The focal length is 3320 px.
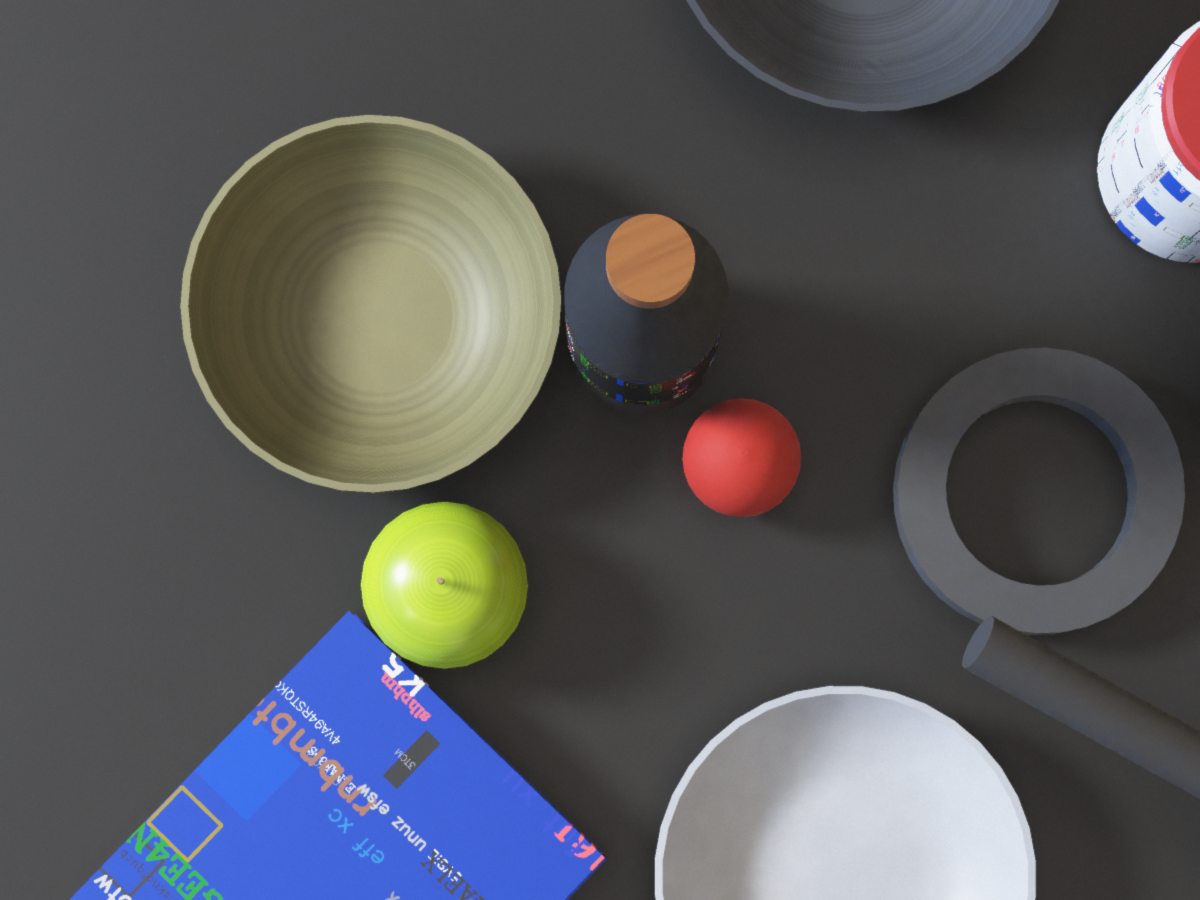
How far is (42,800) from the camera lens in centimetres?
133.0

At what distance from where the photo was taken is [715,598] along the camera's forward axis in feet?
4.387

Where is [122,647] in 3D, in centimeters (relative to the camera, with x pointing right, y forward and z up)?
(-19.2, 133.5, -7.9)

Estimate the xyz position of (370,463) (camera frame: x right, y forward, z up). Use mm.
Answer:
(-91, 1316, -5)

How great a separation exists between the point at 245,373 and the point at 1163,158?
37.2 cm

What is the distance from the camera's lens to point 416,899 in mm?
1292

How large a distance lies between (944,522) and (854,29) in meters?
0.206

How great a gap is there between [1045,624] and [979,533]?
0.050 m

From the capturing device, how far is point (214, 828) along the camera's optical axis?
129.4 centimetres

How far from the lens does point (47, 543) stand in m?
1.339

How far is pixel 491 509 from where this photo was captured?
1340 millimetres

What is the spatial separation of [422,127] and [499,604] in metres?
0.190

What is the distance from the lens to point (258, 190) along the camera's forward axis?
131.9cm

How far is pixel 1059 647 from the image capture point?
4.381 ft
